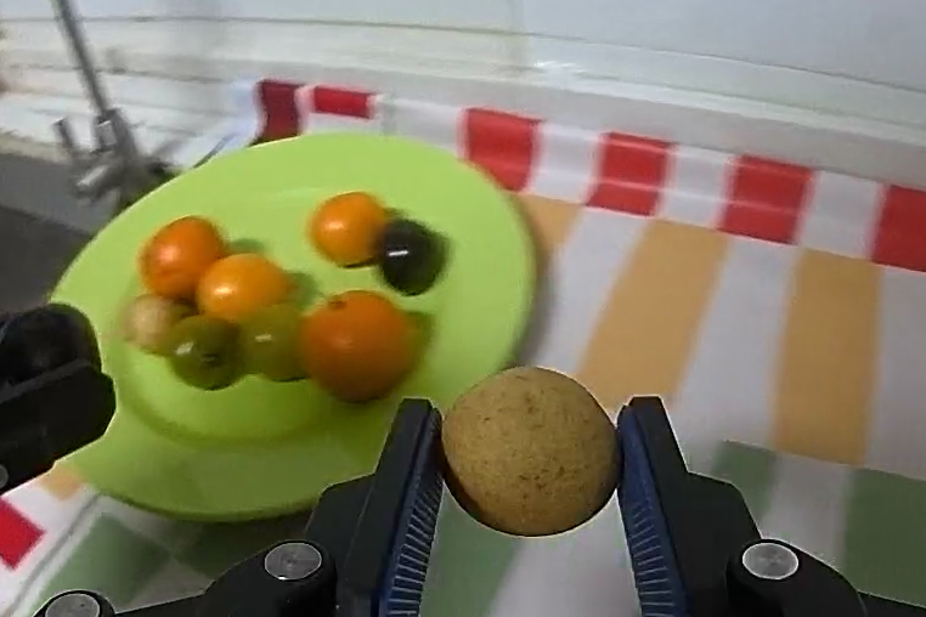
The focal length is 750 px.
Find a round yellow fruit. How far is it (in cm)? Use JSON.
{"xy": [528, 443], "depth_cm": 10.1}
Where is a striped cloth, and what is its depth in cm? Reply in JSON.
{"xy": [784, 328], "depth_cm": 28.5}
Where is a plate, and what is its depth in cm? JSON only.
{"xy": [250, 448], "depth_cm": 24.5}
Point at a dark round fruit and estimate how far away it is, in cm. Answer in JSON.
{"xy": [406, 252], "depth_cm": 29.6}
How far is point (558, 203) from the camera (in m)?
0.36
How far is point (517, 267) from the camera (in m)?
0.29
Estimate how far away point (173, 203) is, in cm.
35.2
